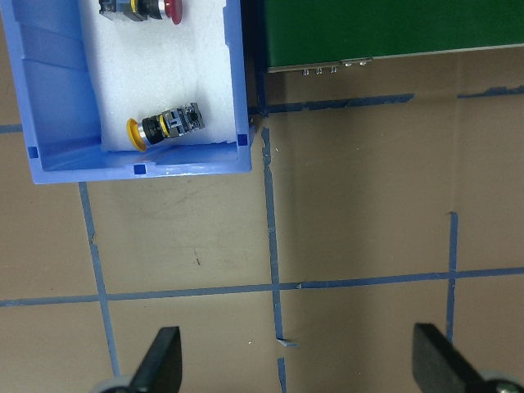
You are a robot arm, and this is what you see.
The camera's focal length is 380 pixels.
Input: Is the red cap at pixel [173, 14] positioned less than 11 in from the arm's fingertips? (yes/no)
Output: No
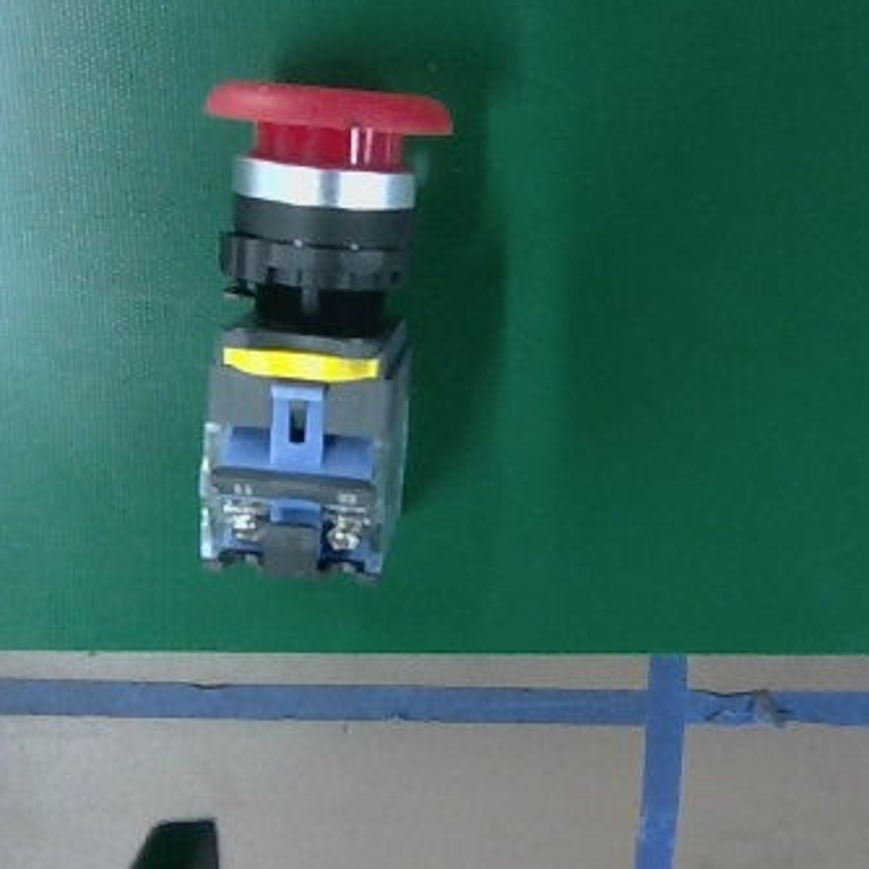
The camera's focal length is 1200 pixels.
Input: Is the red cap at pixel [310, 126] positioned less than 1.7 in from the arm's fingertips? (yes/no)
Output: No
